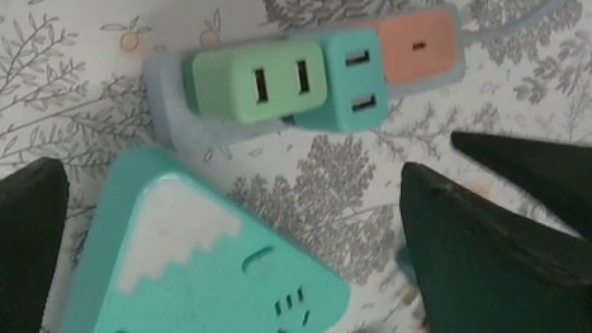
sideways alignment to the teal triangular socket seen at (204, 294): Left by 0.01 m
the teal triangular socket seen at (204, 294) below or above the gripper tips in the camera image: Below
